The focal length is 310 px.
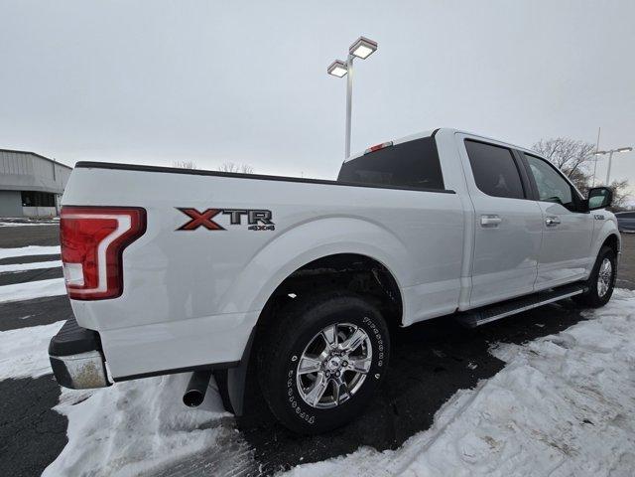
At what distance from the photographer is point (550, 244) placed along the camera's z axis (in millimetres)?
3160

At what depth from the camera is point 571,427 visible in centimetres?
194

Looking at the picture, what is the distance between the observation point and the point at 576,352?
2.90 metres

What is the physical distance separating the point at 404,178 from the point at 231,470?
8.48ft

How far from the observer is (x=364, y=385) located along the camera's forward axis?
79.2 inches

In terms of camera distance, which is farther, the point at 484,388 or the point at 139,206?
the point at 484,388

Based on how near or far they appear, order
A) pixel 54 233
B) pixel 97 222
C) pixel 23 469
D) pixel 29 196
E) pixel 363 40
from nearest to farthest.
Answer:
pixel 97 222 < pixel 23 469 < pixel 363 40 < pixel 54 233 < pixel 29 196

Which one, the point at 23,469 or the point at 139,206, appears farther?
the point at 23,469

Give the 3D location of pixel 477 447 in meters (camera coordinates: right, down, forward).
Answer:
(0.92, 1.20, 1.77)

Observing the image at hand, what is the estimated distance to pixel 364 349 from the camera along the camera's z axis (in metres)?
2.03

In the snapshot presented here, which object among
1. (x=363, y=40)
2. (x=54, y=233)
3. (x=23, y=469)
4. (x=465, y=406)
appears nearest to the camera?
(x=23, y=469)

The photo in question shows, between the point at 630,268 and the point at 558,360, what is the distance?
7140 millimetres

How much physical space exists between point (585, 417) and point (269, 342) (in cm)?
215

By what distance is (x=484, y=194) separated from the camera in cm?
260

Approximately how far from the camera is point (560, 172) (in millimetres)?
3660

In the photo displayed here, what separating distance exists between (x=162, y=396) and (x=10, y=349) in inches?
80.9

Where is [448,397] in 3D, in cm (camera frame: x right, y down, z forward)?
(96, 117, 226)

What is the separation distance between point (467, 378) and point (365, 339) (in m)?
1.15

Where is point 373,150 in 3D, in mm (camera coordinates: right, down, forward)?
(610, -955, 3355)

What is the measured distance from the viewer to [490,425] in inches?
76.4

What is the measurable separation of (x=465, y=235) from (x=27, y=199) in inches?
2010

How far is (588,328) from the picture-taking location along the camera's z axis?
11.3ft
